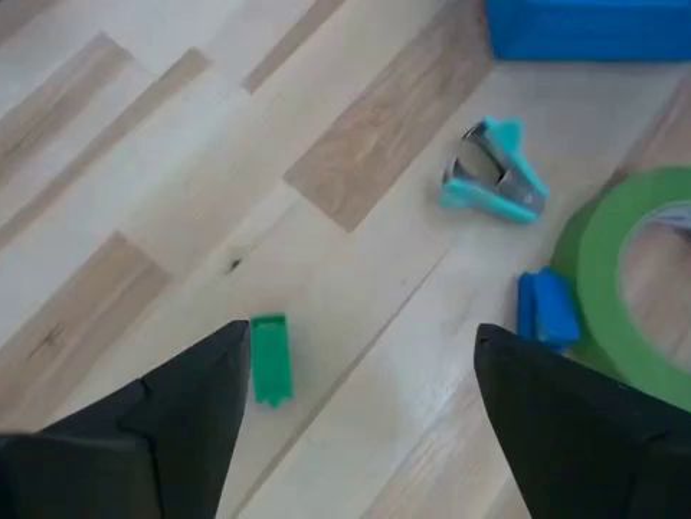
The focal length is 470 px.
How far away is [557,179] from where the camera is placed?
0.257 m

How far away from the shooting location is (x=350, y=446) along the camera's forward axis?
0.216 m

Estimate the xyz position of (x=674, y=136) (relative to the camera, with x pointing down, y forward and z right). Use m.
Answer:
(-0.069, 0.270, 0.184)

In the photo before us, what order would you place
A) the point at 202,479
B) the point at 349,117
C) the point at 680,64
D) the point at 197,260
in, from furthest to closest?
the point at 680,64 → the point at 349,117 → the point at 197,260 → the point at 202,479

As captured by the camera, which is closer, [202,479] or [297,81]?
[202,479]

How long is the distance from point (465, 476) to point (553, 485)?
0.155 meters

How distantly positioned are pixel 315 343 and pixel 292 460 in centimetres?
5.4

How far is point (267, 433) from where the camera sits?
0.700 ft

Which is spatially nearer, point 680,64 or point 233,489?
point 233,489

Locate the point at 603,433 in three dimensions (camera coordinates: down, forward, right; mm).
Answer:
(24, 67, 36)

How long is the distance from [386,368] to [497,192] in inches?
4.01

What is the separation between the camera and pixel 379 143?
0.251 metres

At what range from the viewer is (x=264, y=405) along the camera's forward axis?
8.50 inches

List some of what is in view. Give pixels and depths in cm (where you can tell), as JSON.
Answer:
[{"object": "small blue stapler", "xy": [549, 306], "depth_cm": 21.8}, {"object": "green tape ring", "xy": [680, 290]}, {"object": "teal staple remover", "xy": [493, 172], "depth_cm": 23.9}]

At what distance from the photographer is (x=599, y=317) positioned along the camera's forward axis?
21.7 cm

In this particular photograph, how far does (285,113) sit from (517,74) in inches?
5.24

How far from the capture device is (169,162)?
236 millimetres

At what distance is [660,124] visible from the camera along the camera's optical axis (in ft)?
0.889
